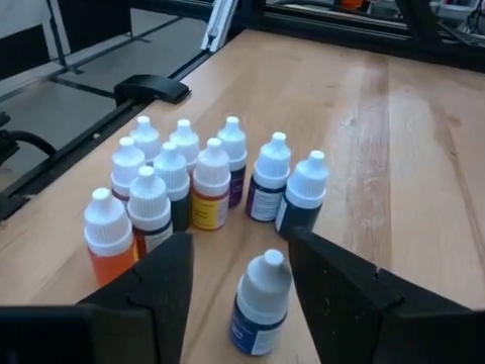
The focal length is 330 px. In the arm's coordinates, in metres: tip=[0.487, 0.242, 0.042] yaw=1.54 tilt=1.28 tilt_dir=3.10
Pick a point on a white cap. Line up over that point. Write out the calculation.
White cap: at (109, 229)
Where the gripper would land: (232, 311)
Error right in the image ~ -0.046 m
Error up in the image ~ 0.009 m
Image right, in the arm's axes = (cos(yaw), sin(yaw)) = (cos(1.54), sin(1.54)) = (0.031, 1.000)
Image up, in the arm's axes = (-sin(yaw), cos(yaw)) = (-1.000, 0.031)
Move = error right * image right + error up * image up = -0.046 * (0.031, 1.000) + 0.009 * (-1.000, 0.031) = (-0.010, -0.046) m
Goal = tip + move = (0.487, 0.242) + (-0.010, -0.046) = (0.477, 0.196) m
Length of the move = sqrt((-0.010)**2 + (-0.046)**2) = 0.047 m
Already lined up (within 0.02 m)? 0.047 >= 0.02, so no
